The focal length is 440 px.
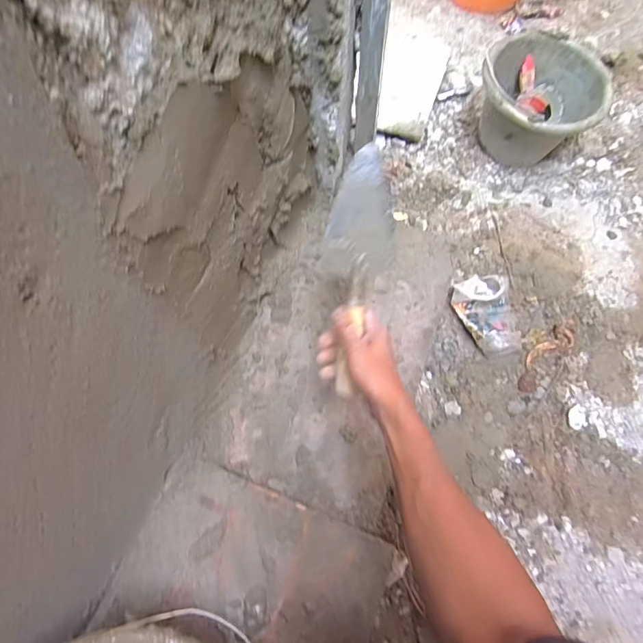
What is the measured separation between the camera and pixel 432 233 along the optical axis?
2.783ft

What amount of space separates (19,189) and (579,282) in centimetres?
85.5

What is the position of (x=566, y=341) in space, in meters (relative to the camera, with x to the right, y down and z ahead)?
(0.430, 0.035, 0.769)

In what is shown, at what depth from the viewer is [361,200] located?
0.545m

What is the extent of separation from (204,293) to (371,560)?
1.368 ft

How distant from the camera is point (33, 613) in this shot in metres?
0.439

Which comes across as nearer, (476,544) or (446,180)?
(476,544)

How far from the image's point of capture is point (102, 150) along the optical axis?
1.133 ft

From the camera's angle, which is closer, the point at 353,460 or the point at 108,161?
the point at 108,161

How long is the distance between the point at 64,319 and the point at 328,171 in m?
0.571

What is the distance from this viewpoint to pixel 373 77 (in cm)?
70.8

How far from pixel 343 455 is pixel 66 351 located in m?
0.426

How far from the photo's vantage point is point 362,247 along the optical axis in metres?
0.559

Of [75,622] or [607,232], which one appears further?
[607,232]

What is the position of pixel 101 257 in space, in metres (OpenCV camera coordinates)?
(-0.183, -0.053, 0.364)

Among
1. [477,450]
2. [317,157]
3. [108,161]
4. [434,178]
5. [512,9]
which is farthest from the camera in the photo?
[512,9]

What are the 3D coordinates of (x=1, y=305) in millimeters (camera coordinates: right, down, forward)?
(-214, -11, 293)

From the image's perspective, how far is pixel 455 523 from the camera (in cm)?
40.0

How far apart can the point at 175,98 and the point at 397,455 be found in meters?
0.402

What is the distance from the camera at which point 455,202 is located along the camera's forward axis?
88.2cm

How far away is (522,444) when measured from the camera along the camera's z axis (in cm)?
72.1

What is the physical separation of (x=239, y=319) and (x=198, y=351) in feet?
0.408

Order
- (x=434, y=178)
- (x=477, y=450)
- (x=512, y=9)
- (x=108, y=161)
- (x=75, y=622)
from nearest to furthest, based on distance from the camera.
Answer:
(x=108, y=161)
(x=75, y=622)
(x=477, y=450)
(x=434, y=178)
(x=512, y=9)
